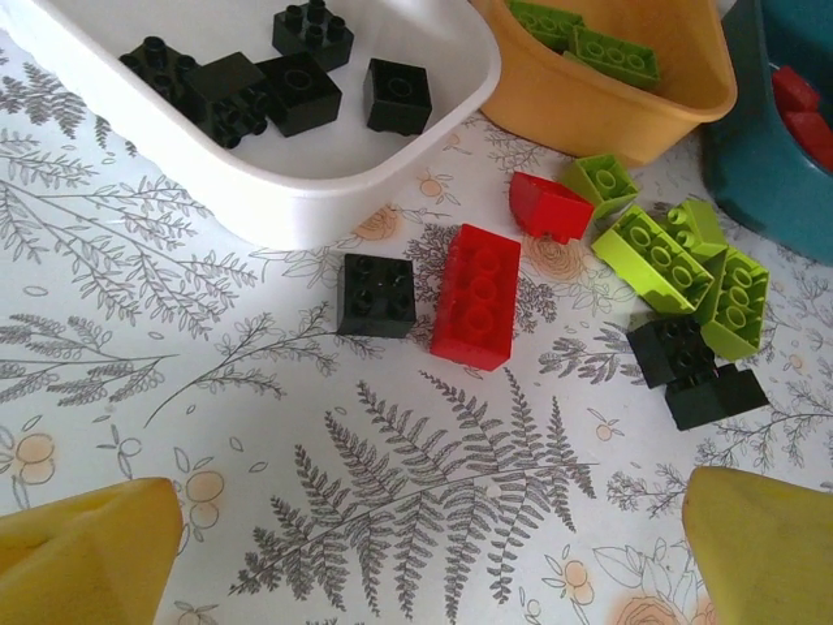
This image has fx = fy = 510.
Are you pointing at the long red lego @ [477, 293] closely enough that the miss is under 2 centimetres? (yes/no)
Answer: No.
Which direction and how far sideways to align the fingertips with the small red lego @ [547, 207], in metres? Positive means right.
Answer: 0.062
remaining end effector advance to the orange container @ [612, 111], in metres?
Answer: 0.232
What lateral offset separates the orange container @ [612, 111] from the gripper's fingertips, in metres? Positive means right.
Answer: 0.104
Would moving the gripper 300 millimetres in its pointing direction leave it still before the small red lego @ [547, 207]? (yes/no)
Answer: No.
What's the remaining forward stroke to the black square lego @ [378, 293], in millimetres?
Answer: 133
